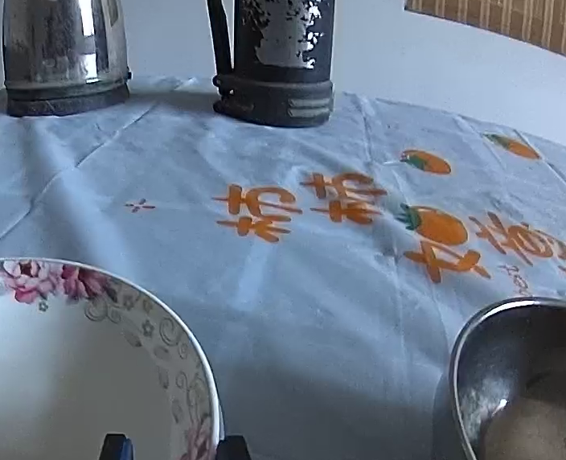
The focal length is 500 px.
Work out whether the spot at 86,363 or the spot at 360,55 is the more distant one.
A. the spot at 86,363 B. the spot at 360,55
Answer: B. the spot at 360,55
Say how far the spot at 22,224 is from the spot at 360,55.
A. 313.1 cm B. 162.2 cm C. 84.0 cm D. 604.4 cm
Answer: B. 162.2 cm
Nearer to camera: the spot at 252,130, or the spot at 172,358?
A. the spot at 172,358 B. the spot at 252,130
Answer: A. the spot at 172,358
Tell me if the spot at 151,386 is nearer to the camera than 6.7 cm.
A. No B. Yes
Answer: A. No
How far apart, point to point, are the spot at 151,386 and the spot at 86,363?
A. 3.3 cm B. 1.5 cm C. 7.2 cm
Answer: A. 3.3 cm
Taking the spot at 22,224 as the reference, how far behind it is the spot at 426,215 in depth?
A. 7.5 cm B. 2.6 cm C. 3.7 cm D. 5.3 cm
Answer: A. 7.5 cm
